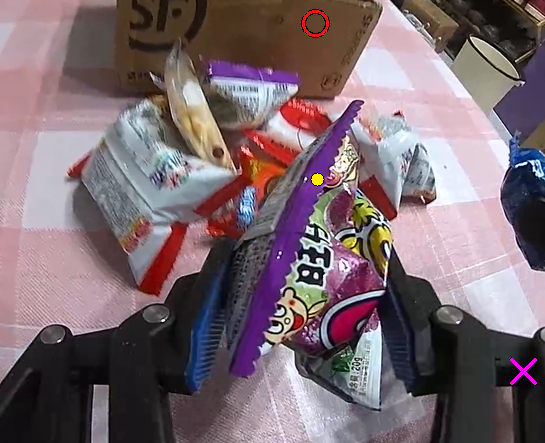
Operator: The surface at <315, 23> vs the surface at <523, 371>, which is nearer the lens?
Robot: surface at <523, 371>
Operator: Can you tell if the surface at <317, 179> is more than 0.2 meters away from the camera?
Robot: No.
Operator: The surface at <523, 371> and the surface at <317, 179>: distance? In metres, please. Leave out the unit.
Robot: 0.08
